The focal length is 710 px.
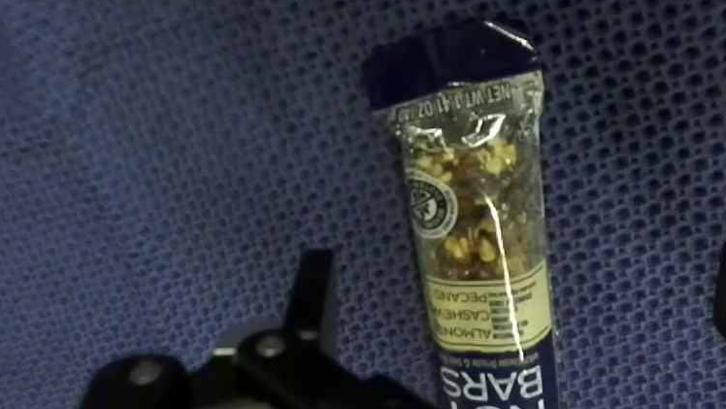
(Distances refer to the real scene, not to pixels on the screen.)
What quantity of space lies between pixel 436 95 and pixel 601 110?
44mm

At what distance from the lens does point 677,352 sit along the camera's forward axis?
20.6cm

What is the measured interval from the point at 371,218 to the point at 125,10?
92 millimetres

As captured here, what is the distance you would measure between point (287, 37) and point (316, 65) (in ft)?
0.036

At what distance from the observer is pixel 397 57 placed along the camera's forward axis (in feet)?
0.606

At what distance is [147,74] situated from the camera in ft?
0.693

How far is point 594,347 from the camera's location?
0.213m

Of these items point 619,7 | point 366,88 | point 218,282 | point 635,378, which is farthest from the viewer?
point 218,282

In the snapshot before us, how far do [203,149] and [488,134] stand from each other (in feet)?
0.290

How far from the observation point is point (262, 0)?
0.192m

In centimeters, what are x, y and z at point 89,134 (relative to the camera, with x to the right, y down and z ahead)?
(-8.5, -2.2, 22.5)

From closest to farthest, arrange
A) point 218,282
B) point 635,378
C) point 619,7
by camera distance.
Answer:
point 619,7
point 635,378
point 218,282

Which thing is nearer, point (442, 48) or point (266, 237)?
point (442, 48)

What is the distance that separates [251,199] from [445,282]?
0.218 feet

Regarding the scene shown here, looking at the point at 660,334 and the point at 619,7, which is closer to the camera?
the point at 619,7

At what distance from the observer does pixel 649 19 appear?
0.169m

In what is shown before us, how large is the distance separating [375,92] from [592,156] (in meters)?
0.061

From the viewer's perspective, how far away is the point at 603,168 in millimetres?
189

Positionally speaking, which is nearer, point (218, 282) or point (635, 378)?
point (635, 378)

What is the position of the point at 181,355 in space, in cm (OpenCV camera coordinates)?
(-6.4, 5.3, 25.6)

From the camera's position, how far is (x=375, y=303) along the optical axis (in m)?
0.226

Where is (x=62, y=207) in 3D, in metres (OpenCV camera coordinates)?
(-0.100, 0.001, 0.241)

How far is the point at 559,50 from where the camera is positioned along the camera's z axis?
180mm
